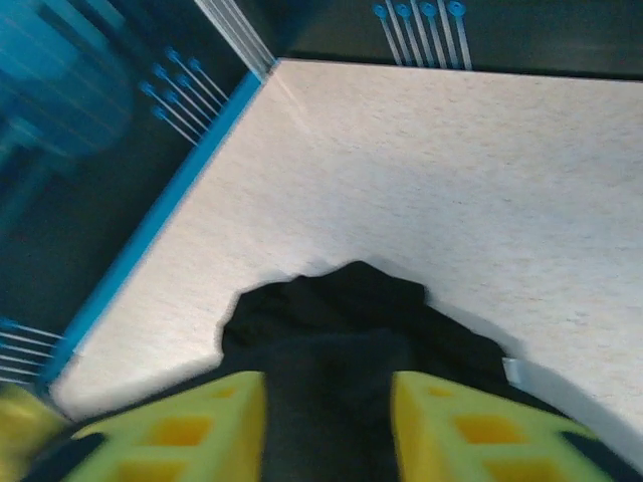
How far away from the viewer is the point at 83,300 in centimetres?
70.5

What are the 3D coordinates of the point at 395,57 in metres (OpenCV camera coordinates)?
(0.106, -0.274, 0.572)

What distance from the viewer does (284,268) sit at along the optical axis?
1.687 ft

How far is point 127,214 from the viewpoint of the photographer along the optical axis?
0.709 metres

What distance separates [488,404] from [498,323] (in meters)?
0.323

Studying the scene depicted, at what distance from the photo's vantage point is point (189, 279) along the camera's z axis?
0.594m

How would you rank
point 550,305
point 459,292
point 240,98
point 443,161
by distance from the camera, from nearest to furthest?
point 550,305 < point 459,292 < point 443,161 < point 240,98

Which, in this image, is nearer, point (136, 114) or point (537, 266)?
point (537, 266)

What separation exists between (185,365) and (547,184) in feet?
1.594

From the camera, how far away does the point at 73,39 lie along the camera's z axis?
568mm

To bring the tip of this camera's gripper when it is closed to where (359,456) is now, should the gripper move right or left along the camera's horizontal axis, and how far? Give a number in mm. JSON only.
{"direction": "right", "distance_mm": 26}

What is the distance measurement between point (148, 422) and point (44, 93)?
0.671 m

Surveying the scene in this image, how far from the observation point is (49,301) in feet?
2.180

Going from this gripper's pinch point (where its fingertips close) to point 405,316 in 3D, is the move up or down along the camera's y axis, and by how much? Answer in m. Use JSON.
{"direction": "down", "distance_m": 0.036}

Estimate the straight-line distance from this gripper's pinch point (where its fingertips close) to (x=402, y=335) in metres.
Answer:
0.276

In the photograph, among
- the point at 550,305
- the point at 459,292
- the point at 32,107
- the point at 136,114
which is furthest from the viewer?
the point at 136,114

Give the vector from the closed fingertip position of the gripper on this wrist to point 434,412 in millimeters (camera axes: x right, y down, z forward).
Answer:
(18, -5, -23)

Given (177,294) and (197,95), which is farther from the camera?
(197,95)

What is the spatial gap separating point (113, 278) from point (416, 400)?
748 mm

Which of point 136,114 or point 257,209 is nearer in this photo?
point 257,209

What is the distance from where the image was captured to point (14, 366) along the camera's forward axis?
65.9cm

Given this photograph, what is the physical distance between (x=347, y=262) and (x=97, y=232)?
0.475 m

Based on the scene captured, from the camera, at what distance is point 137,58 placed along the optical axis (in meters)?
0.635

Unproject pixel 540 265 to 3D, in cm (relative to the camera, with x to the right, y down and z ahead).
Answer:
(20.5, 1.9, 36.9)

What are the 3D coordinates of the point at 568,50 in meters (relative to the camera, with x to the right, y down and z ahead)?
(0.263, -0.208, 0.417)

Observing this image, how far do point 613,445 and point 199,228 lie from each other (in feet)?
1.869

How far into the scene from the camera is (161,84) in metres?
0.676
